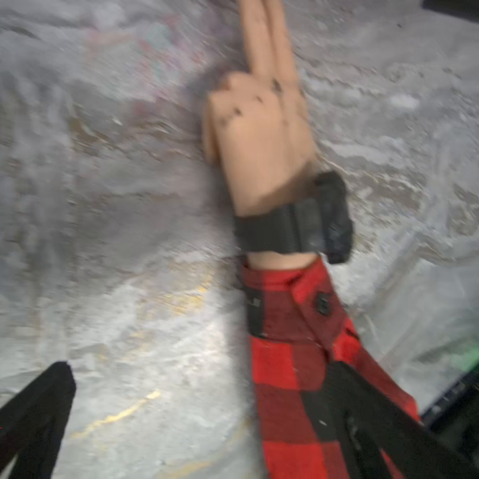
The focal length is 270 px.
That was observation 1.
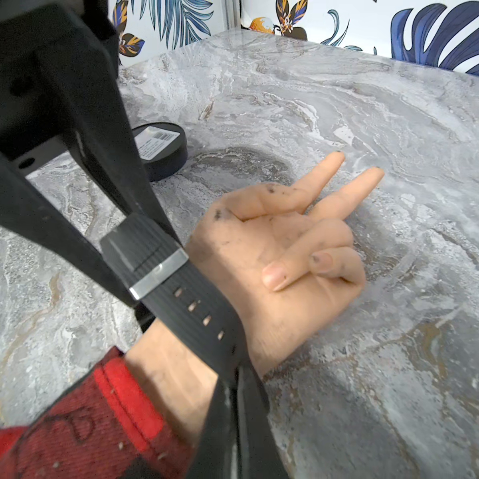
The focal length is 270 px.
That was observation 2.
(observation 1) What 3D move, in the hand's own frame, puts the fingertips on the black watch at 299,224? right by 0.055 m, then up by 0.022 m, then forward by 0.072 m
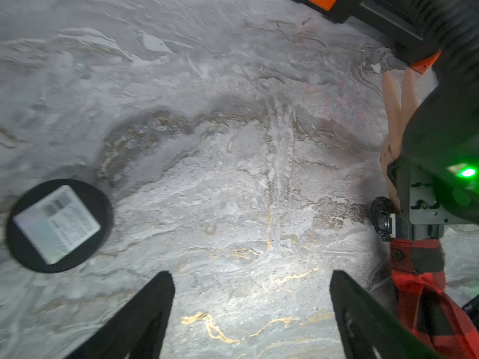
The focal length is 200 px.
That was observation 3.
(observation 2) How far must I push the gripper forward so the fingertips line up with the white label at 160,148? 0.221 m
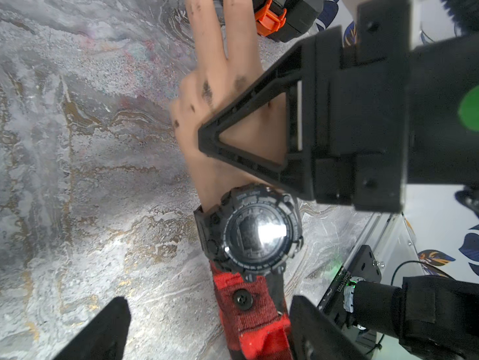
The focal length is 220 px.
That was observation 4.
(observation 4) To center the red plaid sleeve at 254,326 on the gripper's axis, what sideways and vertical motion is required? right by 0.029 m, then down by 0.053 m
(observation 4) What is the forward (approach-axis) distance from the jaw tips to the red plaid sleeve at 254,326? 0.027 m
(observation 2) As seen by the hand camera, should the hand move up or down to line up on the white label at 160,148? up
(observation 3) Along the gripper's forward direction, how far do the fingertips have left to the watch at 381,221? 0.139 m
